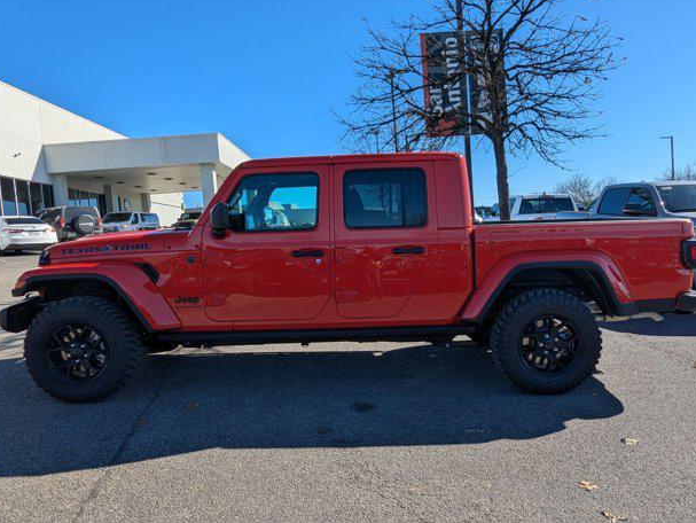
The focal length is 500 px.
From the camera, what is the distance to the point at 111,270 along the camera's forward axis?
4099 millimetres

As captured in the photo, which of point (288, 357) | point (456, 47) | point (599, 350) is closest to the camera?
point (599, 350)

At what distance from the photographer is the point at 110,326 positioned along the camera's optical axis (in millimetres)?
4082

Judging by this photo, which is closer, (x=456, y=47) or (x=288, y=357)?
(x=288, y=357)

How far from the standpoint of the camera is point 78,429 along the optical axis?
12.1 ft

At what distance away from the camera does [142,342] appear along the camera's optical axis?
14.3 feet

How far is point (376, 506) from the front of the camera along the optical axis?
2.68 meters

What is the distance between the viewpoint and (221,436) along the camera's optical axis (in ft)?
11.6

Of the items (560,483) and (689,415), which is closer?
(560,483)

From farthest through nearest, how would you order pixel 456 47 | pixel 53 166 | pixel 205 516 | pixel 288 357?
pixel 53 166
pixel 456 47
pixel 288 357
pixel 205 516

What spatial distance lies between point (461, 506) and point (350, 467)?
726 mm

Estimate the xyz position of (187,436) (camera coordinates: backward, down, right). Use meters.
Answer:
(-3.55, 1.22, -1.12)

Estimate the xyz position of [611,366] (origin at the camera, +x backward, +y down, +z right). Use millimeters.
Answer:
(-4832, 1010, 2542)

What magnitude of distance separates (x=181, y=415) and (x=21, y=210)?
24.8 metres

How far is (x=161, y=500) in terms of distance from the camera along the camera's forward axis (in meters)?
2.78

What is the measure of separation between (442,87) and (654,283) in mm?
5772

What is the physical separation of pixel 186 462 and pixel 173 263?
1598 millimetres

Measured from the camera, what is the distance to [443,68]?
28.5 feet

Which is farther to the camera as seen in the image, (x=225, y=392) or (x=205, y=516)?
(x=225, y=392)

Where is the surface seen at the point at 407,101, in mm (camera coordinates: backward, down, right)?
(-8904, -2833, 1057)

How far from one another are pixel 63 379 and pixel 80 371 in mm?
136

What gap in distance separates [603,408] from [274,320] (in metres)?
2.65

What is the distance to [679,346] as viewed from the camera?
5436mm
